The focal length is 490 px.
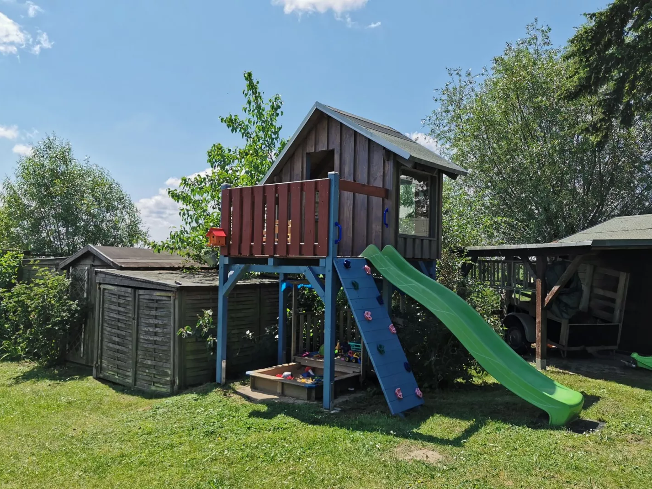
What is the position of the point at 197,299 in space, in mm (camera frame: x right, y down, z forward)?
(-2291, 981, 8645)

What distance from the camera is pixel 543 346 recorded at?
924 centimetres

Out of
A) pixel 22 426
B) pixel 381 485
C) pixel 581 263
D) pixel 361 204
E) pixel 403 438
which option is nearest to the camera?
pixel 381 485

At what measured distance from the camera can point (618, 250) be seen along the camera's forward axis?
11158 millimetres

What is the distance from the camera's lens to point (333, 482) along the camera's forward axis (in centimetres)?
435

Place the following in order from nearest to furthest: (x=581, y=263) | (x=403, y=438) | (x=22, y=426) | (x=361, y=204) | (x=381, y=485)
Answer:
(x=381, y=485)
(x=403, y=438)
(x=22, y=426)
(x=361, y=204)
(x=581, y=263)

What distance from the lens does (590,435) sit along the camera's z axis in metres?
5.32

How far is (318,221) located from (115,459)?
3966 millimetres

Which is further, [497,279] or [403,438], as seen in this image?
[497,279]

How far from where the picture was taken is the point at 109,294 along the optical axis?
947 cm

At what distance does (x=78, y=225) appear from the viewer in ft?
75.3

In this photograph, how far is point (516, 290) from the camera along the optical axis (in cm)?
1191

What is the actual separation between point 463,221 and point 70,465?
10.9 metres

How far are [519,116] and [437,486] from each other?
19.2m

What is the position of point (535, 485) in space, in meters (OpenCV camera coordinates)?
(1.79, 2.07, 4.19)

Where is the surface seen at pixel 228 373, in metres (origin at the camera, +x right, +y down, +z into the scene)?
(-1.82, 2.39, 9.03)

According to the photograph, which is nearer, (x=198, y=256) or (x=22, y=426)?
(x=22, y=426)

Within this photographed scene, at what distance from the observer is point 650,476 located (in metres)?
4.32

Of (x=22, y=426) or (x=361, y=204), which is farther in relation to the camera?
(x=361, y=204)

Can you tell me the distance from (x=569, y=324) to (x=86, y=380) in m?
10.0

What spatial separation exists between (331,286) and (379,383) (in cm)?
215

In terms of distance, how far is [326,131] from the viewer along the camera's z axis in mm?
8774

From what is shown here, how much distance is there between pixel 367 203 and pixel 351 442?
13.3 feet
